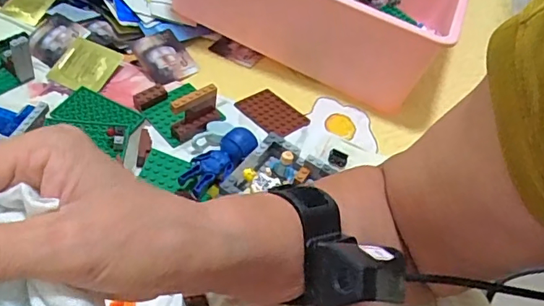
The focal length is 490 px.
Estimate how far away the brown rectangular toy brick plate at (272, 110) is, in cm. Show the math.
Edges: (234, 104), (309, 122)
Real size ≈ 7.9 cm
Apparent size = √((309 − 234)² + (122 − 104)²) = 77 px
Distance from the camera = focal length × real size ÷ apparent size = 490 × 7.9 ÷ 77 = 50.3 cm
